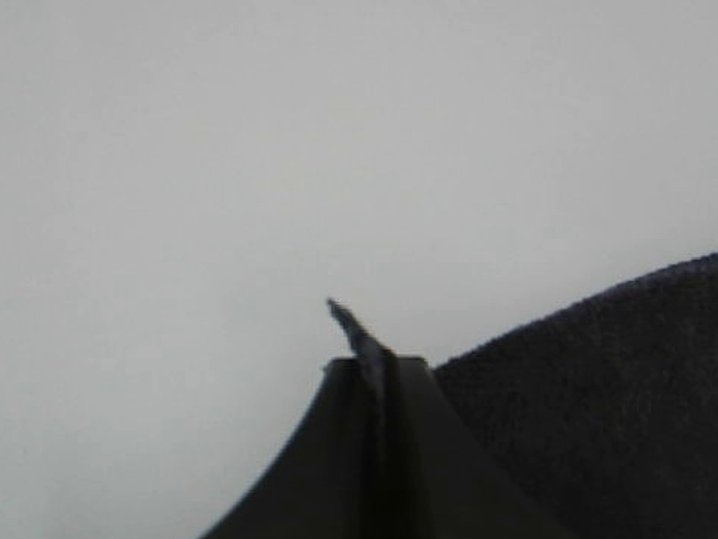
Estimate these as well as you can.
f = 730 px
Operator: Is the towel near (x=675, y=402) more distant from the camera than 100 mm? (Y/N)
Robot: Y.
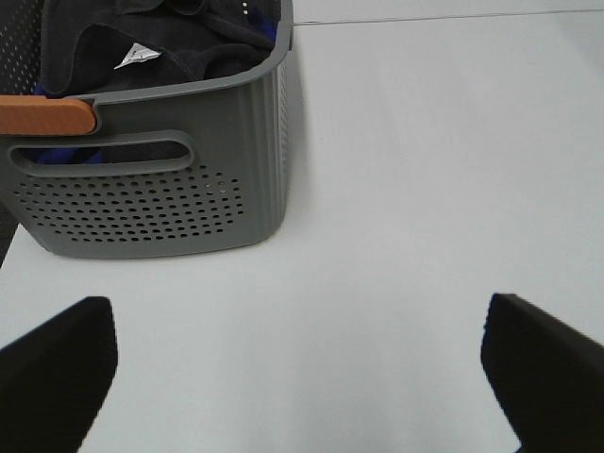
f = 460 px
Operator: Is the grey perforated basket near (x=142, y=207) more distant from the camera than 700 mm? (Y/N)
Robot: N.
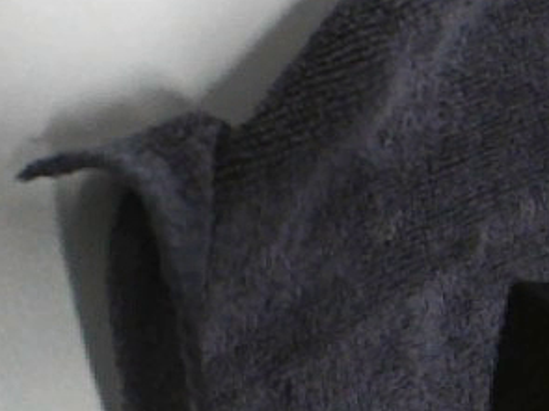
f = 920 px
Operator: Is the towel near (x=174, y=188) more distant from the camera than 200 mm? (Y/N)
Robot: N.
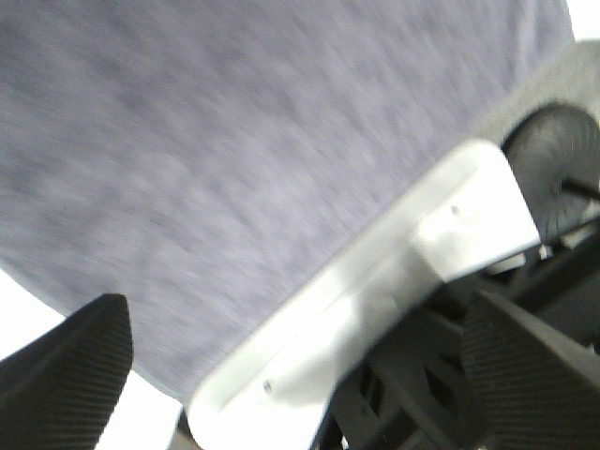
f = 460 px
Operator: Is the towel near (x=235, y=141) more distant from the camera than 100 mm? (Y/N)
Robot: Y.
